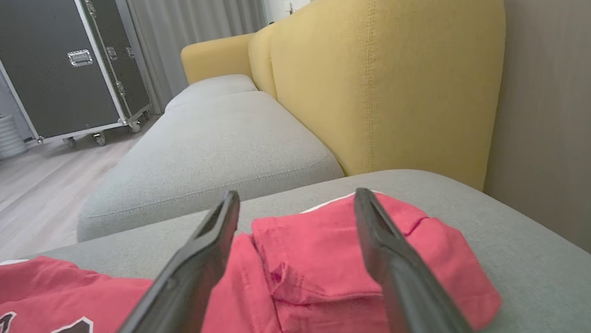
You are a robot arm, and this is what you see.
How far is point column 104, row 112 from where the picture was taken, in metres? 2.242 metres
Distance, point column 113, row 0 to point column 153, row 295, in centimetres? 347.9 centimetres
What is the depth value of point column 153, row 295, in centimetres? 6.4 centimetres
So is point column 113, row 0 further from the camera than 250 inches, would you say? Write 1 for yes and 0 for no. 0
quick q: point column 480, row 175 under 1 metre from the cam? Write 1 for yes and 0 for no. 1
